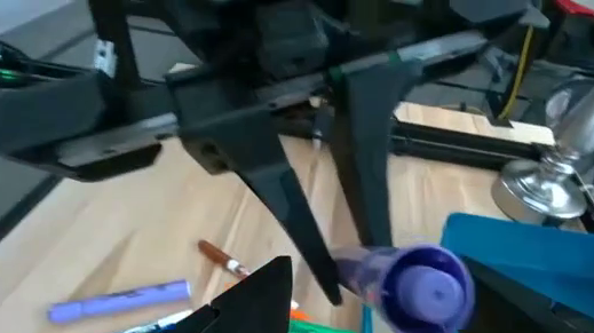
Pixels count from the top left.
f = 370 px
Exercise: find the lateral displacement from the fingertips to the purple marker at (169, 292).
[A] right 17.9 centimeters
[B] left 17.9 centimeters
[B] left 17.9 centimeters
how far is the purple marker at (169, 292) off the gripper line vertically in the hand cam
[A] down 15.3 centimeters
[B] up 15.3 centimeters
[A] down 15.3 centimeters
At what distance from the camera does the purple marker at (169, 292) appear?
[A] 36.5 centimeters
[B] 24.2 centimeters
[A] 36.5 centimeters
